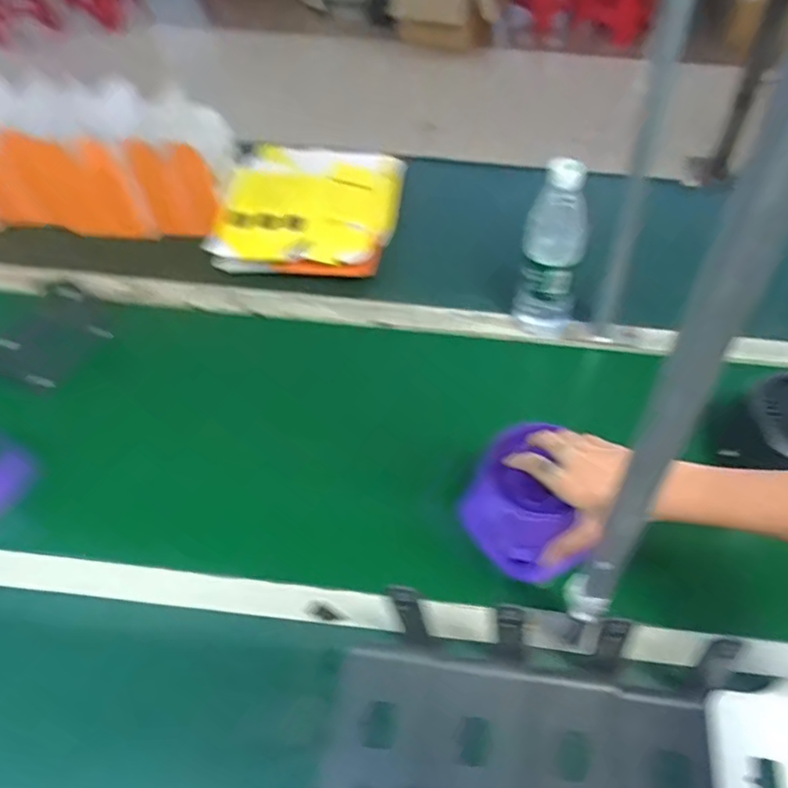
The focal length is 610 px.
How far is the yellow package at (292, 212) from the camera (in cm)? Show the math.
Edge pixels: (218, 208), (400, 208)
Actual size ≈ 28.3 cm
Size in the image = 400 - 218 = 182 px
Distance from the camera = focal length * actual size / size in the image = 610 * 28.3 / 182 = 94.9 cm
